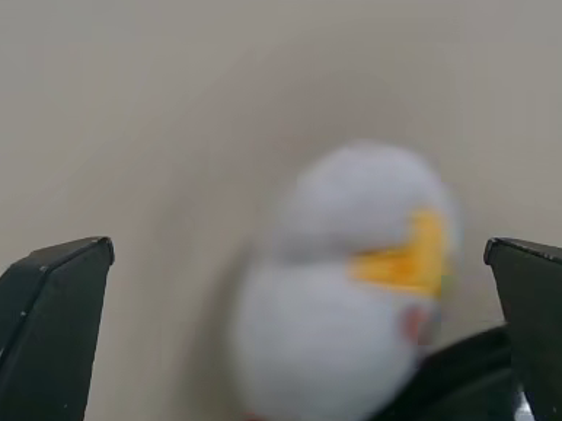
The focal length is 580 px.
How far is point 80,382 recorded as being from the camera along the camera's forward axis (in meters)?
0.08

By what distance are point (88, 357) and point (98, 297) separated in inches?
0.45

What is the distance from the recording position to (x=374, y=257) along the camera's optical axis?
0.434 feet

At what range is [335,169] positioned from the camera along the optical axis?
144 millimetres

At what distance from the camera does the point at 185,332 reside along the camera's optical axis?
0.15m

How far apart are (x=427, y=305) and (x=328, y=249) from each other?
0.083ft

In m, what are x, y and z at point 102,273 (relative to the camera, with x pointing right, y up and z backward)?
(-0.031, -0.011, -0.099)

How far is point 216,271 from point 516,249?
0.277ft

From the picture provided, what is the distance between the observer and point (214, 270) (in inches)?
6.27

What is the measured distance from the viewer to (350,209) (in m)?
0.14

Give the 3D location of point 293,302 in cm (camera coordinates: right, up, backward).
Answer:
(0.3, -2.0, -12.6)

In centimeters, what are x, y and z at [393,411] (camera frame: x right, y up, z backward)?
(2.5, -4.5, -12.9)

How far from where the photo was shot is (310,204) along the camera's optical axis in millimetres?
141

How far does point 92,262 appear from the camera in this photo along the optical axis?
0.305 ft

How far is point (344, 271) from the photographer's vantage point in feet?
0.42
